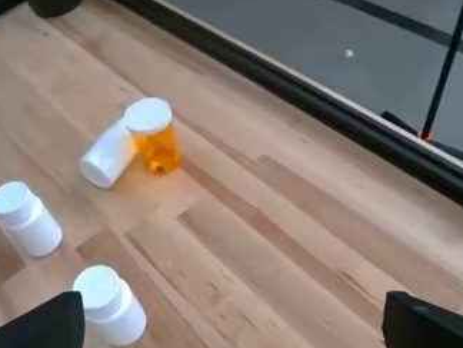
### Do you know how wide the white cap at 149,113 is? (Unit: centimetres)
4.3 centimetres

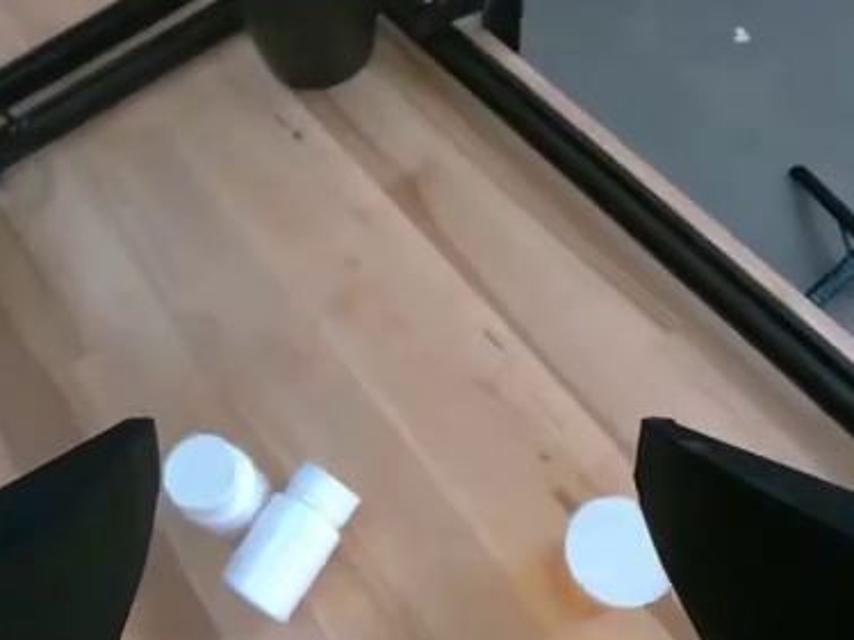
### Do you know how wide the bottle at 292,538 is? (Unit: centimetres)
3.9 centimetres

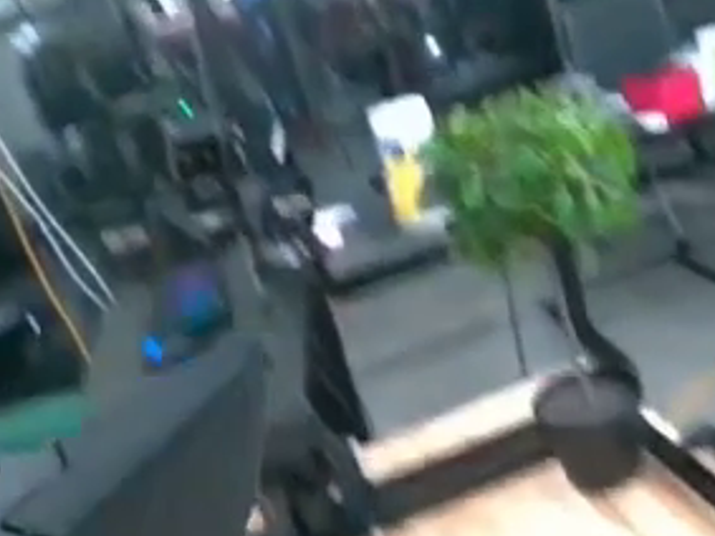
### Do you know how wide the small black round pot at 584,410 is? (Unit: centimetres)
10.2 centimetres

